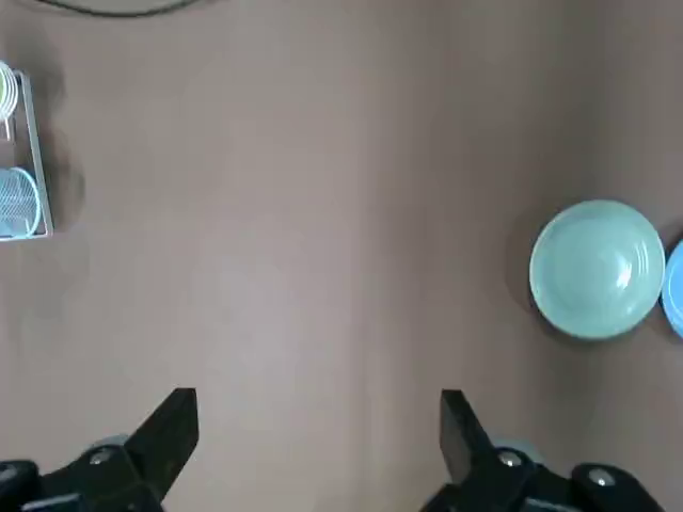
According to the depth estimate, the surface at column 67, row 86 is fifty-nine centimetres from the camera.
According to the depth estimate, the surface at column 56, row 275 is sixty-two centimetres from the camera.
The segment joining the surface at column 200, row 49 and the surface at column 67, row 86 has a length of twenty centimetres.
